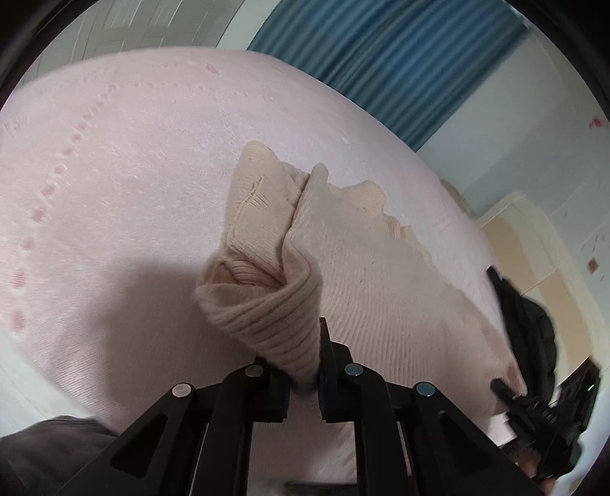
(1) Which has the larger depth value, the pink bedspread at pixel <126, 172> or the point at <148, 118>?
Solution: The point at <148, 118> is farther.
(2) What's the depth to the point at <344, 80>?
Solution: Depth: 153.4 cm.
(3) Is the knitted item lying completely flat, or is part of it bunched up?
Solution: Part of it is bunched up and folded near the gripper.
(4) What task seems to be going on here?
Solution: A piece of knitted clothing seems to be being folded or handled on a bed.
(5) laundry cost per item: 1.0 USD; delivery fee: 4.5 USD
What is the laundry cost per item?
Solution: 1.0 USD
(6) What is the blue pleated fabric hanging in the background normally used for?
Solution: It is normally used as a curtain to block light or give privacy.
